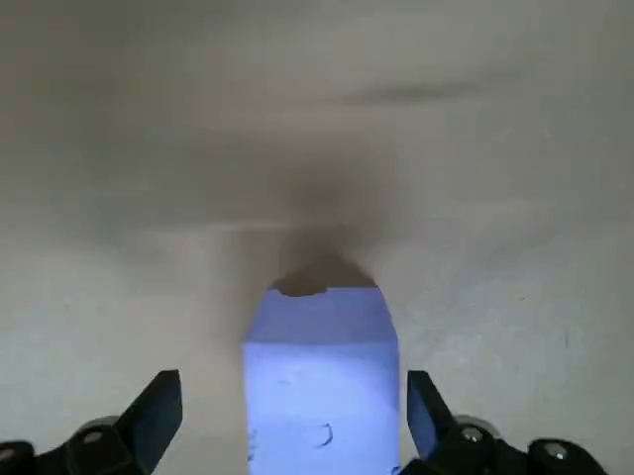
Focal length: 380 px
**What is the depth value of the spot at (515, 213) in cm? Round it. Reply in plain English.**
19 centimeters from the camera.

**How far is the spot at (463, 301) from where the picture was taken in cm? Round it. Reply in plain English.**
Around 20 centimeters.

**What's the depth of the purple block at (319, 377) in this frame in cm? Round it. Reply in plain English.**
Looks like 14 centimeters.

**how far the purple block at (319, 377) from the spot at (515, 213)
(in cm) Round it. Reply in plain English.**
approx 12 centimeters

